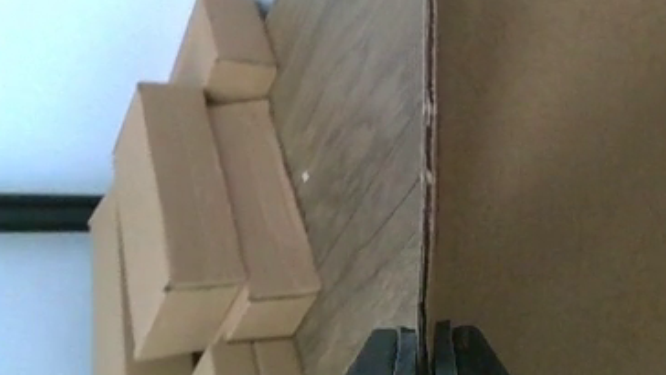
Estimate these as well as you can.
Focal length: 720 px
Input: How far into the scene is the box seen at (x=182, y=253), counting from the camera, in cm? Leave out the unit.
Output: 46.5
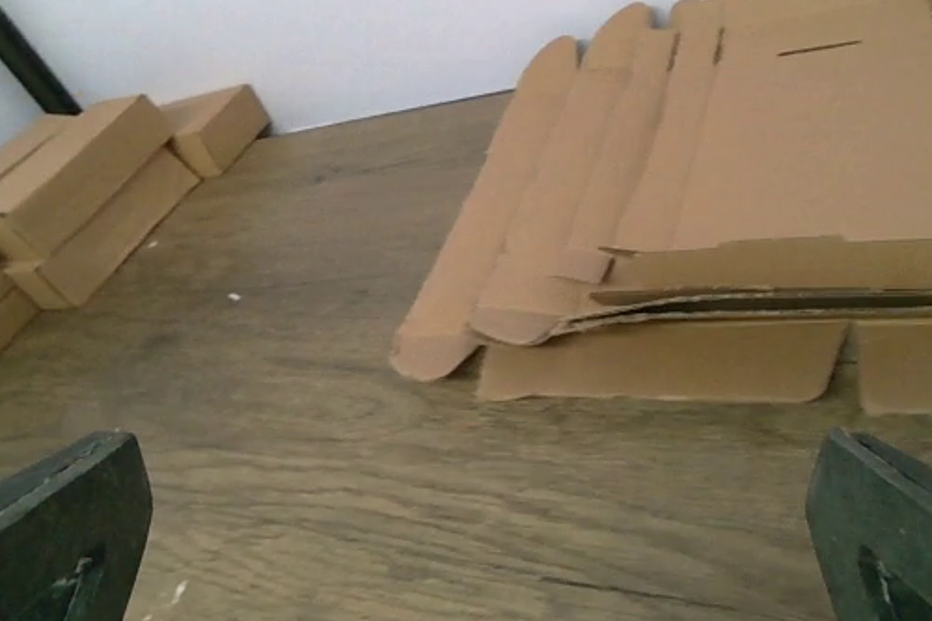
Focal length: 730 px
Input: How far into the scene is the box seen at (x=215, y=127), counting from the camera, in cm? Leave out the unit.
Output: 74.1
